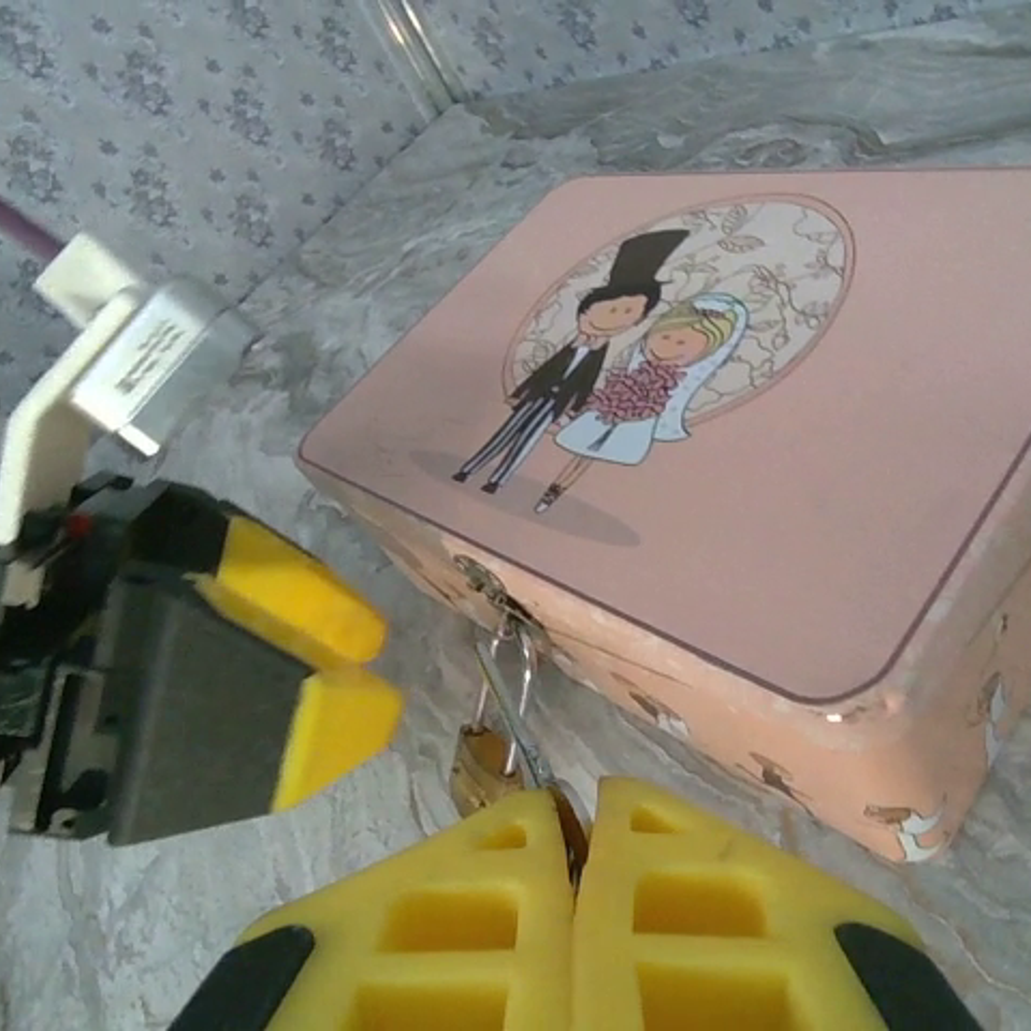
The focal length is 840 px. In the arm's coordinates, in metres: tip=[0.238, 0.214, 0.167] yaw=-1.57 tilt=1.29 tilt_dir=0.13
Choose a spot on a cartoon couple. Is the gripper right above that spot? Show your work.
Cartoon couple: at (611, 424)
Where the gripper would land: (750, 1005)
Error right in the picture ≈ -0.012 m
Error up in the picture ≈ 0.153 m
Picture right, in the arm's axes = (cos(yaw), sin(yaw)) = (cos(-1.57), sin(-1.57)) = (0.001, -1.000)
Picture up, in the arm's axes = (-sin(yaw), cos(yaw)) = (1.000, 0.001)
Move = error right × picture right + error up × picture up = -0.012 × (0.001, -1.000) + 0.153 × (1.000, 0.001) = (0.153, 0.012) m
Target = tip + move = (0.238, 0.214) + (0.153, 0.012) = (0.391, 0.226) m
Distance to move = √(0.153² + 0.012²) = 0.153 m
Lined up (within 0.02 m)? 0.153 ≥ 0.02, so no
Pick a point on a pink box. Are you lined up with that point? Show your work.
Pink box: at (797, 441)
Where the gripper would land: (750, 1005)
Error right in the picture ≈ 0.036 m
Error up in the picture ≈ 0.121 m
Picture right, in the arm's axes = (cos(yaw), sin(yaw)) = (cos(-1.57), sin(-1.57)) = (0.001, -1.000)
Picture up, in the arm's axes = (-sin(yaw), cos(yaw)) = (1.000, 0.001)
Move = error right × picture right + error up × picture up = 0.036 × (0.001, -1.000) + 0.121 × (1.000, 0.001) = (0.121, -0.036) m
Target = tip + move = (0.238, 0.214) + (0.121, -0.036) = (0.359, 0.178) m
Distance to move = √(0.121² + (-0.036)²) = 0.126 m
Lined up (within 0.02 m)? 0.126 ≥ 0.02, so no
